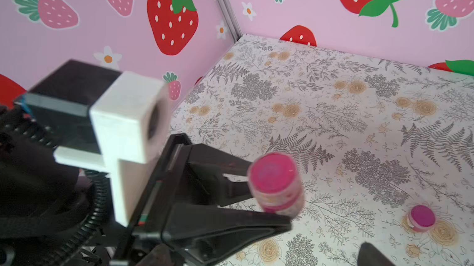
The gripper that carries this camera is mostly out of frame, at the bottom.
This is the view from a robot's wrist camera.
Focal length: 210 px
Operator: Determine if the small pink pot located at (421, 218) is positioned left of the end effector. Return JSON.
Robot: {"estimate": false}
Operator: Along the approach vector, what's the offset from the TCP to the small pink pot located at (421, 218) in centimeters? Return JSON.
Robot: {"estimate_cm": 17.8}
